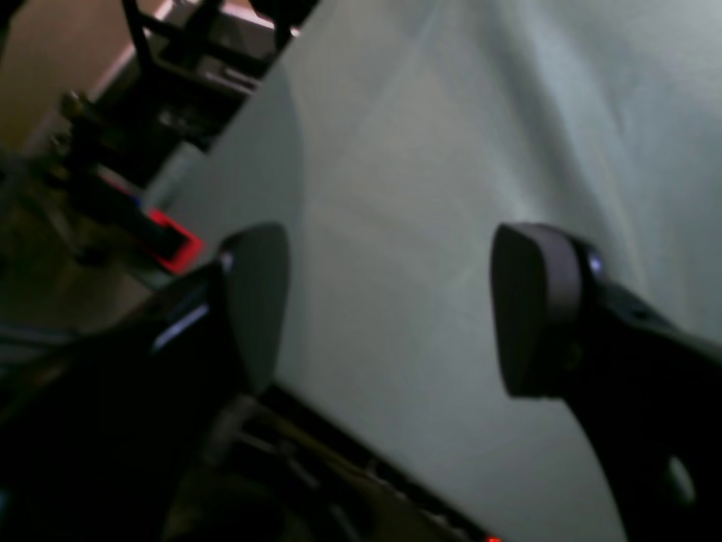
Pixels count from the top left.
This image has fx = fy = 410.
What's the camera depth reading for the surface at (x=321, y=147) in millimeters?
~293 mm.
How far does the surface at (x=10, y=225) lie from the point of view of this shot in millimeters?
~1571 mm.
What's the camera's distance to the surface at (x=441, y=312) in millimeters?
~227 mm.
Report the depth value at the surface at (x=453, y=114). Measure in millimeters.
~268 mm.
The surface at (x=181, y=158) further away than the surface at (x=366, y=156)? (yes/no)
Yes.
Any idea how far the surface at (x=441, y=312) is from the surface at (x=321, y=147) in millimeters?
~148 mm.
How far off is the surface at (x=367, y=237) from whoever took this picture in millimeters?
~258 mm.
